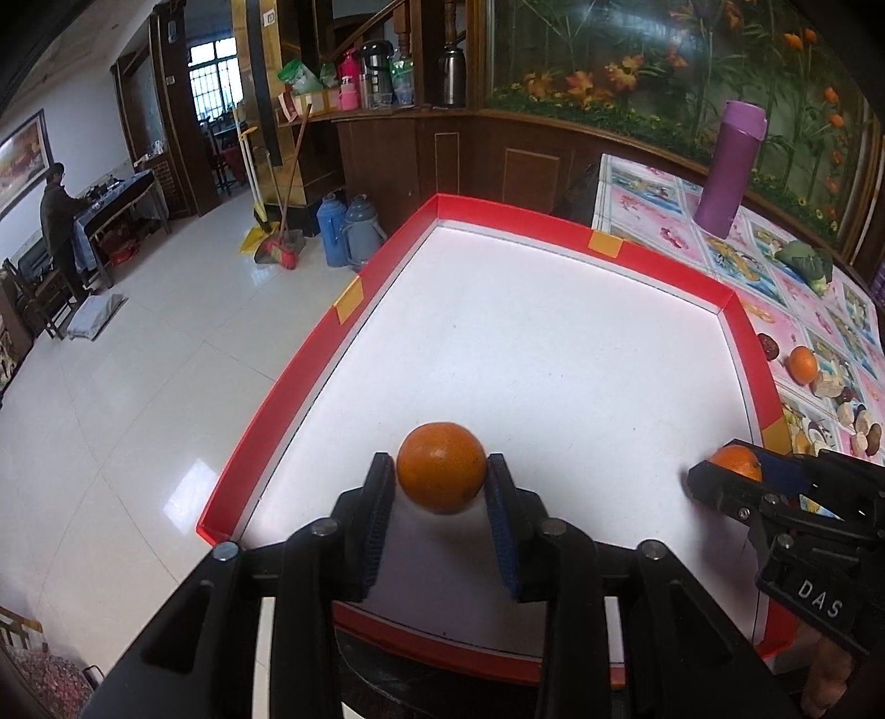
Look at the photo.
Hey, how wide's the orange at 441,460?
~31mm.
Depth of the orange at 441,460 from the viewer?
~109mm.
